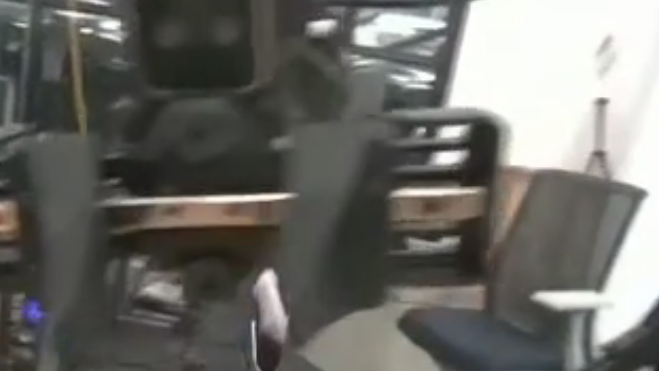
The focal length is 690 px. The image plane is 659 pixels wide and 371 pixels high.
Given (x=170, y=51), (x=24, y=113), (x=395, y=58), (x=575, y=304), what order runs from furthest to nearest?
(x=395, y=58), (x=24, y=113), (x=575, y=304), (x=170, y=51)

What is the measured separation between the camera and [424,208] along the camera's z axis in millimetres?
224

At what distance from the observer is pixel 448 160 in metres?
0.224

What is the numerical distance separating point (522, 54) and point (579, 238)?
2.440 metres

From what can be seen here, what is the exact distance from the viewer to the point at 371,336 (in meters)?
3.583

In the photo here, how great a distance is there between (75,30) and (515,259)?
313.2cm

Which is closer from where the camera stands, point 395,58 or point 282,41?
point 282,41

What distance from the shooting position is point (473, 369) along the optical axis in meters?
2.137

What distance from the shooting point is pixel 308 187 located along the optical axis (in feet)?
0.627

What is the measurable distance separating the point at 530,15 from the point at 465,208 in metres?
4.606

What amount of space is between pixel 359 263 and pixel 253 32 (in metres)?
0.078

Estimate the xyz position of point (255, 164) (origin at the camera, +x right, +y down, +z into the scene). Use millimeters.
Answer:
(-24, -7, 222)

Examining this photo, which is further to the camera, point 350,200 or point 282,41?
point 282,41

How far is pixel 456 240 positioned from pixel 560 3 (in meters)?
4.641

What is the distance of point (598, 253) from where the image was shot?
2294 mm

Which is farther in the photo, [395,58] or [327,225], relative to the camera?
[395,58]

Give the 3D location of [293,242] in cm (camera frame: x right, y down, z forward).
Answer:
(-0.9, 1.5, 17.5)

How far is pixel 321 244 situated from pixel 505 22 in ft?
15.219

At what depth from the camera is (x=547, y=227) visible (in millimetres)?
2509

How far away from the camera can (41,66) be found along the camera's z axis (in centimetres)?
429.9

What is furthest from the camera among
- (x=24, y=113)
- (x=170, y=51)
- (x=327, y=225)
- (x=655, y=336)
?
(x=24, y=113)

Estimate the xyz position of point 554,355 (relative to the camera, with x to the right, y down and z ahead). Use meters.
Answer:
(0.697, 0.540, 2.261)

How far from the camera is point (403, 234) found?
0.739 ft
